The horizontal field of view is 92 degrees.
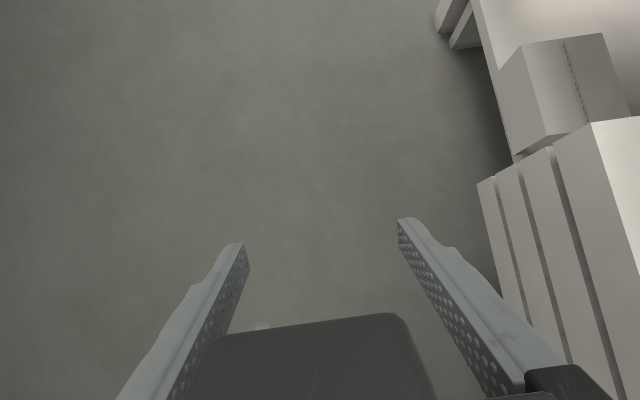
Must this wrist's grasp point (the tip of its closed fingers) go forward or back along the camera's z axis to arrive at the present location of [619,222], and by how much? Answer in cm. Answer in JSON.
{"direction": "forward", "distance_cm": 22.4}

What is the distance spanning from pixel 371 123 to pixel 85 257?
3.571 ft

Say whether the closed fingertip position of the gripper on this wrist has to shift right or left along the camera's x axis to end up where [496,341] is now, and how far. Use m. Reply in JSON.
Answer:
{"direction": "right", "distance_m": 0.044}

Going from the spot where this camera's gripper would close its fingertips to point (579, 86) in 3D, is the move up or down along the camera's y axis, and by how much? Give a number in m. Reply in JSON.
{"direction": "up", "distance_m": 0.271}

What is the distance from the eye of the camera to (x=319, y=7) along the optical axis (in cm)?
120.0

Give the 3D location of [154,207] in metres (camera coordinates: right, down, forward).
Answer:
(-0.576, 0.026, 1.083)

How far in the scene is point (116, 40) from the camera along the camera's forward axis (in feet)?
4.004

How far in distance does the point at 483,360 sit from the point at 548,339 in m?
0.642

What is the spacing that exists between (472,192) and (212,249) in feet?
2.916

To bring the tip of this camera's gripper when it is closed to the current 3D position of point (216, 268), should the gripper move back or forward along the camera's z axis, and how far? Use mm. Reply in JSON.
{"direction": "back", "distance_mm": 27}

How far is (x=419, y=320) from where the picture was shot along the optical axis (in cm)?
96.8

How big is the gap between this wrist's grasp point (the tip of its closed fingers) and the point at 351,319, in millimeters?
120

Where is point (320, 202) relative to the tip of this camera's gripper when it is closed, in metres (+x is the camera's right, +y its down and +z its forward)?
(0.001, -0.015, 0.888)

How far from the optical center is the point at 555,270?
51.8 centimetres

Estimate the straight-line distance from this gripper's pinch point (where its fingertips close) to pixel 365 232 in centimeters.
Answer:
87.8

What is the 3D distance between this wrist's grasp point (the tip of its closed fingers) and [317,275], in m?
0.872

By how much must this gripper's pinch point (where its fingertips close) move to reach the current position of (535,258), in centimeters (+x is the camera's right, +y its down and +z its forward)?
(39.1, 8.2, 39.9)

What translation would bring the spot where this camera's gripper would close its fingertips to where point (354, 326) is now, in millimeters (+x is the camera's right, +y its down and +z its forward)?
(4, -5, -121)

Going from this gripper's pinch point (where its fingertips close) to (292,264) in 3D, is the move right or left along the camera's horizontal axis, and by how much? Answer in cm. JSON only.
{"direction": "left", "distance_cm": 9.1}

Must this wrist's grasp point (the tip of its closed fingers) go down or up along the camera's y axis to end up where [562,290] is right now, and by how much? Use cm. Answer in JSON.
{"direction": "down", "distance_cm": 12.4}
